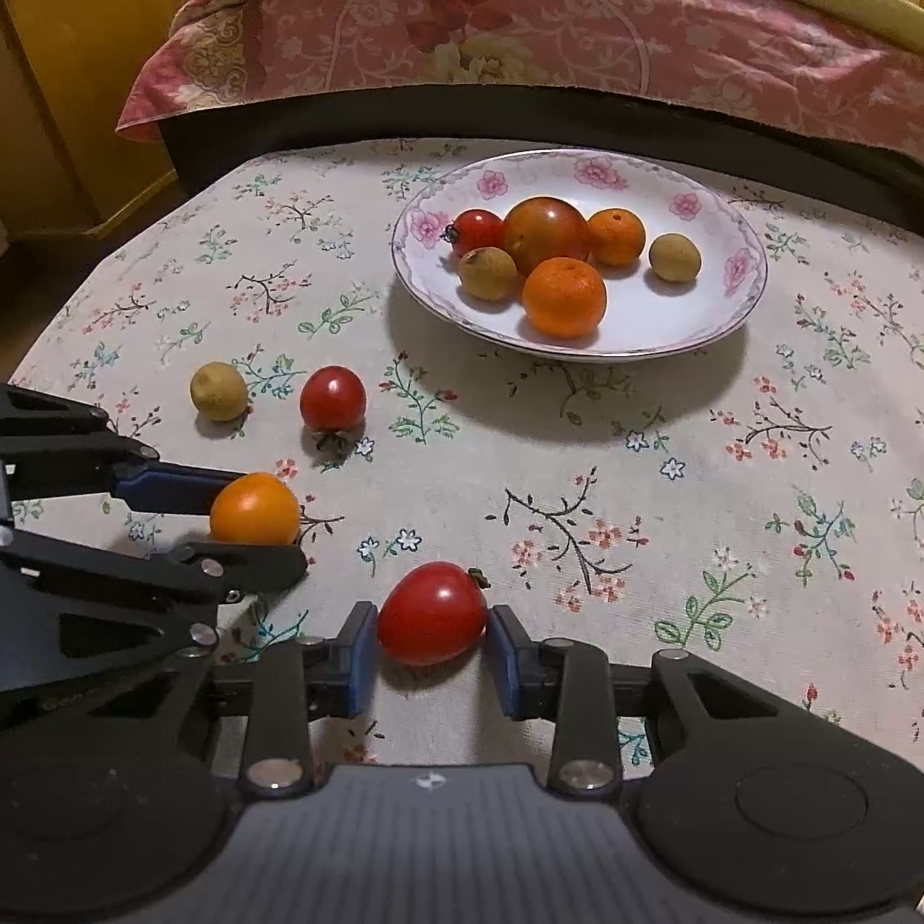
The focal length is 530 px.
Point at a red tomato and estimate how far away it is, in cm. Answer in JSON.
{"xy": [433, 614], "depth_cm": 13.1}
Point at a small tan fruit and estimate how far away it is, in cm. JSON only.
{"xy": [217, 383], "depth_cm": 21.1}
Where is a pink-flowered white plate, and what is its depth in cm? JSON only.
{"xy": [651, 315], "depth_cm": 21.3}
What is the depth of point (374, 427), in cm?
21.4
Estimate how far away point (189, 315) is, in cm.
27.4
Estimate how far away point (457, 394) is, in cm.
21.5
